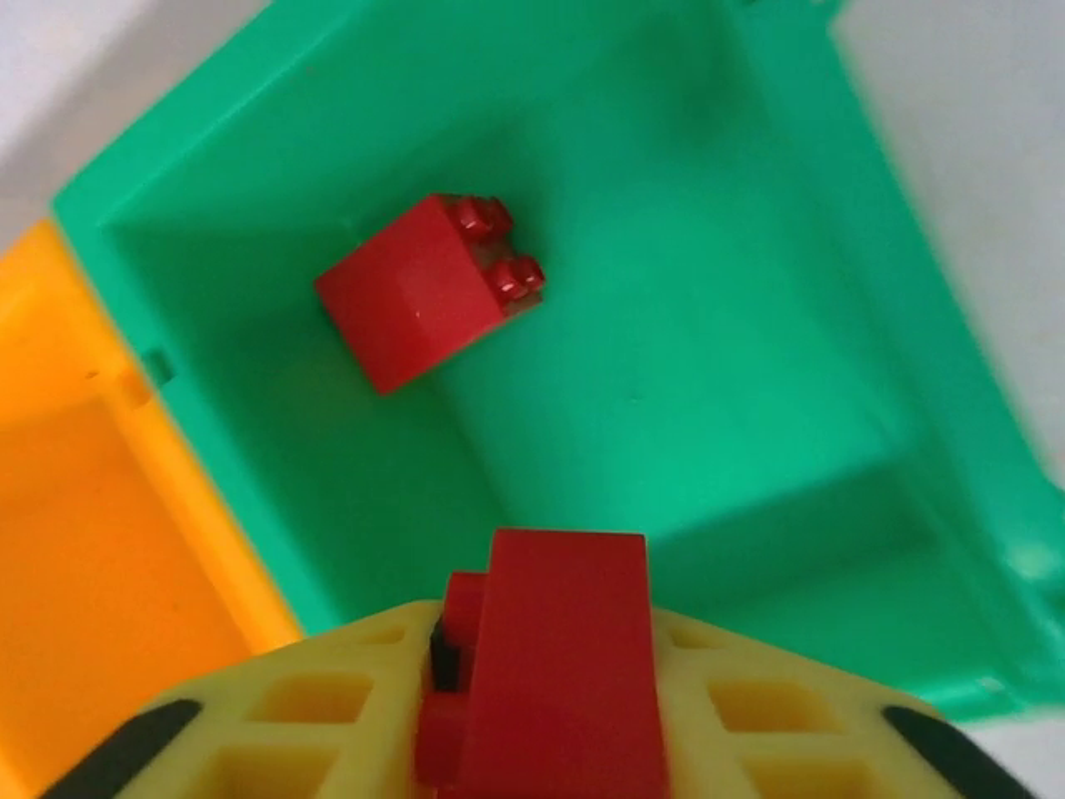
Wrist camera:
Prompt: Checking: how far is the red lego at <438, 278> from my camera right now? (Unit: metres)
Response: 0.14 m.

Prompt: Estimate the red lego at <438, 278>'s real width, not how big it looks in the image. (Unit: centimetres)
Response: 3 cm.

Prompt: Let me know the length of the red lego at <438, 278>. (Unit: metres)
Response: 0.05 m.

